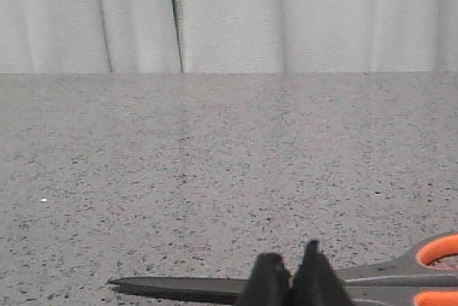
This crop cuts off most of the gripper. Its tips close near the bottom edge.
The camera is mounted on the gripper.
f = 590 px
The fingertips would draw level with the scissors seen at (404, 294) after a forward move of 0.117 meters.
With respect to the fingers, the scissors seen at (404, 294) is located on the right.
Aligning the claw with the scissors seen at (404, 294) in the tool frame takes 0.051 meters to the right and 0.086 meters down.
